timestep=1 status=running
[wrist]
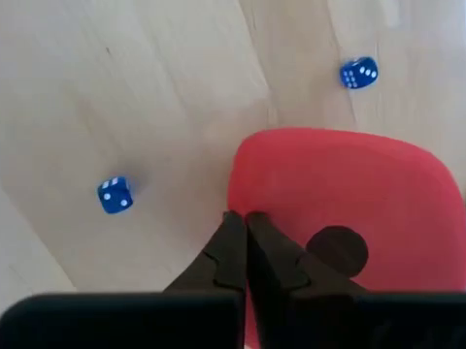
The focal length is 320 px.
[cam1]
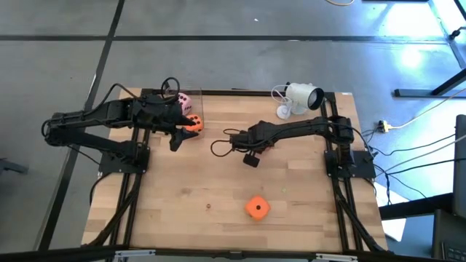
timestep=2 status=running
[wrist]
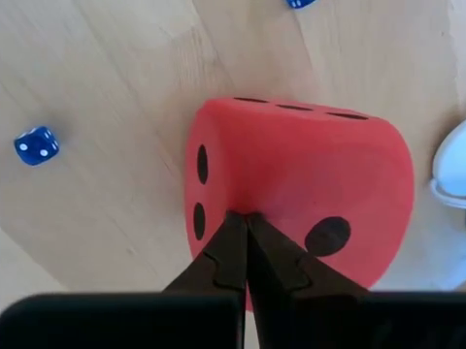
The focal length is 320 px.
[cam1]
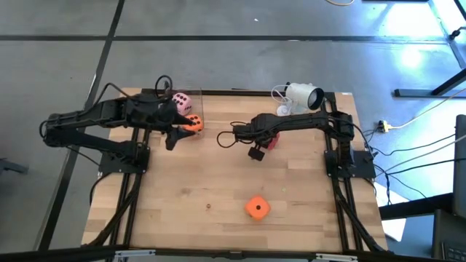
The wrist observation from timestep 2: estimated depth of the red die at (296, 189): 10.3 centimeters
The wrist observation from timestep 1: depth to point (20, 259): 15.0 centimeters
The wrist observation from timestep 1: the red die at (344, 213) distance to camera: 11.8 centimeters
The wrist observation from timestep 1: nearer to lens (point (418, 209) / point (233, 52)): point (418, 209)
